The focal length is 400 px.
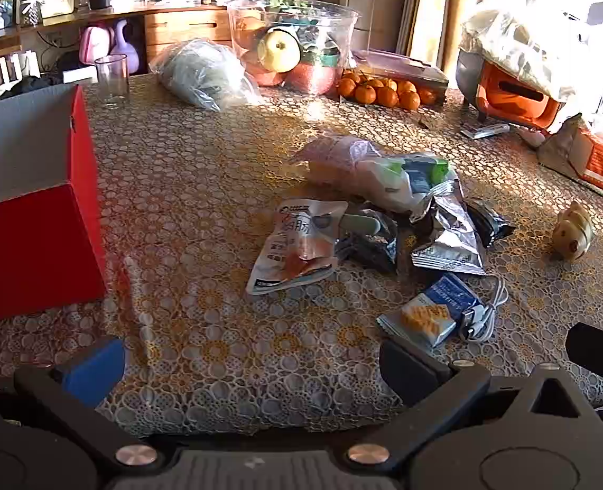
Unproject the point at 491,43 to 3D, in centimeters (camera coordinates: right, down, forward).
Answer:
(32.2, -32.4, 53.6)

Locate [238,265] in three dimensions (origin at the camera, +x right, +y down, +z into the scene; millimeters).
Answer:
(-51, 16, 320)

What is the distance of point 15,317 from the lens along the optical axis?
245 millimetres

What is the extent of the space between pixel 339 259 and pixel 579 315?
25.2 cm

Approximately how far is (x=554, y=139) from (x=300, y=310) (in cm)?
59.5

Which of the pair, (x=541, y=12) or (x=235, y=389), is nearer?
(x=235, y=389)

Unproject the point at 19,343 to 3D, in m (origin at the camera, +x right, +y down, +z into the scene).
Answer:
(-0.204, 0.074, 0.230)

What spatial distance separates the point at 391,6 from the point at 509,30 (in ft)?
3.897

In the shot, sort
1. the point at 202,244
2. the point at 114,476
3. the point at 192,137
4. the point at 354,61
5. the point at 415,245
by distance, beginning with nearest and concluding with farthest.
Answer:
the point at 114,476 < the point at 202,244 < the point at 415,245 < the point at 192,137 < the point at 354,61

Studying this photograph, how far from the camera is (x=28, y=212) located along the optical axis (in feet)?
0.648

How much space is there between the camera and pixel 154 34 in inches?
56.56

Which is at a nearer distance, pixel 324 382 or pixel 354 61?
pixel 324 382

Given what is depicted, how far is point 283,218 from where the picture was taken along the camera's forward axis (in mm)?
362

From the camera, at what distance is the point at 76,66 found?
4.917ft

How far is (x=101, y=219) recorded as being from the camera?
13.56 inches

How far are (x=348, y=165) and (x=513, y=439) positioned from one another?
34.8cm

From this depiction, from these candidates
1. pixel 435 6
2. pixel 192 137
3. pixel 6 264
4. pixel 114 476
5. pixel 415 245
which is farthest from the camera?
pixel 435 6

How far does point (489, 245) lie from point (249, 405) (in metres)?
0.265

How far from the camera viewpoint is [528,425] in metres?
0.063

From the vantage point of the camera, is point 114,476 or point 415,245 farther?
point 415,245

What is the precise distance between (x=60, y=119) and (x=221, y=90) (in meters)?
0.257

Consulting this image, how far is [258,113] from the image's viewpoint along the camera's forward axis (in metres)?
0.550

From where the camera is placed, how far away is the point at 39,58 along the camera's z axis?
1.514 m
